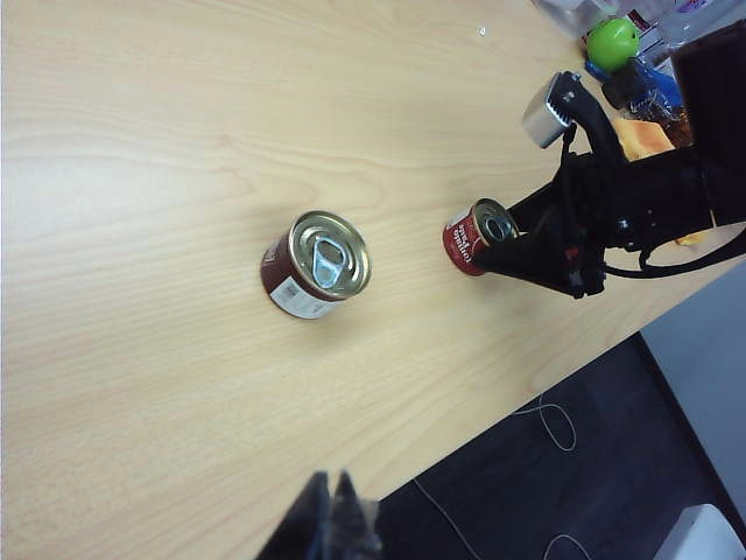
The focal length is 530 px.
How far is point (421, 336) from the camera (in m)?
0.373
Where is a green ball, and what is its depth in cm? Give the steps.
Position in the image: (612, 46)
Edge pixels: (597, 26), (628, 60)
Size in the image = sqrt((628 - 597)^2 + (60 - 26)^2) = 46 px
Real size ≈ 7.8 cm
Distance = focal length * real size / size in the image = 530 * 7.8 / 46 = 89.9 cm
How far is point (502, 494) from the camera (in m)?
1.340
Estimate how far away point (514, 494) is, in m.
1.367
